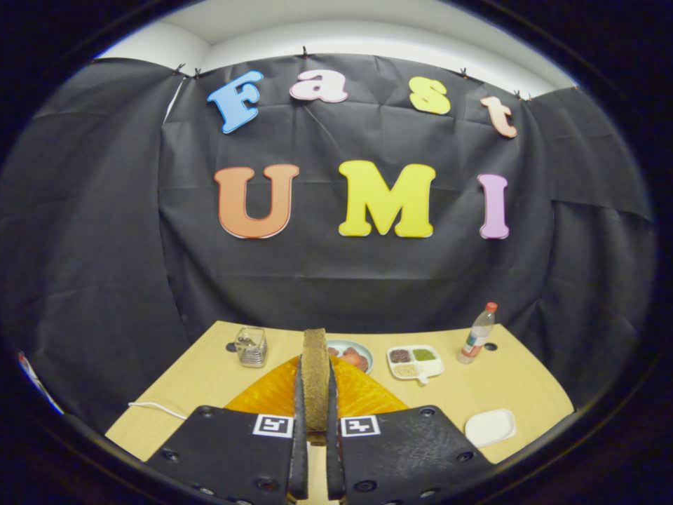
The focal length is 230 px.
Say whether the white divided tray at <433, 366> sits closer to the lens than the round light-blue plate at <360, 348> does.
Yes

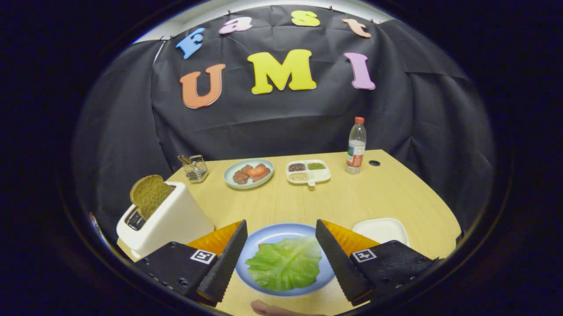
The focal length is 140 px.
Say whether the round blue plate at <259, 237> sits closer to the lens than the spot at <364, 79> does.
Yes

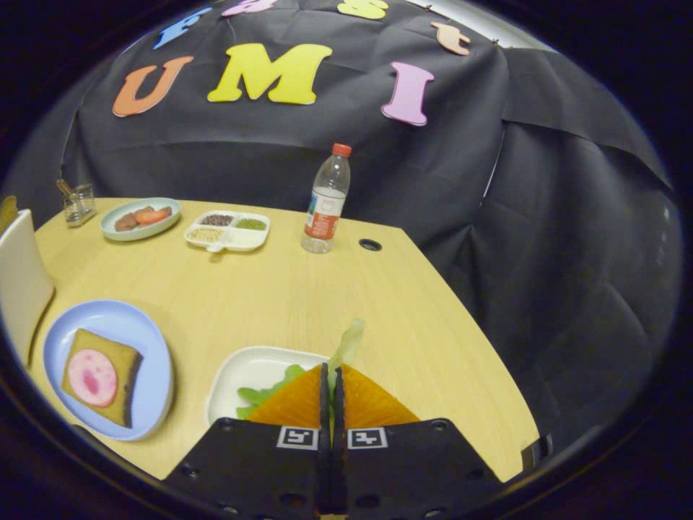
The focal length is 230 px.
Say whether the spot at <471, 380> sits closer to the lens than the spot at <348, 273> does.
Yes

